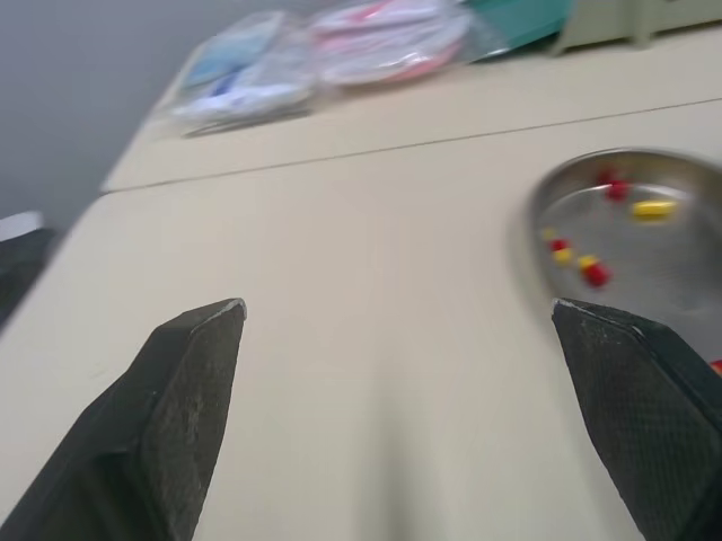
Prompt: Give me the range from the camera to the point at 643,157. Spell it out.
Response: Twenty-six centimetres

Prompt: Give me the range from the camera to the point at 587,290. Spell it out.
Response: Twenty-two centimetres

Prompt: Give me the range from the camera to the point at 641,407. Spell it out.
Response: Seven centimetres

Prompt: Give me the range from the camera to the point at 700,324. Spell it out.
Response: Twenty centimetres

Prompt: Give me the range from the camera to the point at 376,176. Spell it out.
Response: Thirty-four centimetres

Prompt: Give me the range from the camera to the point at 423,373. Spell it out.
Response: Twenty centimetres

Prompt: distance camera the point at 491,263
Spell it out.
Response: Twenty-five centimetres

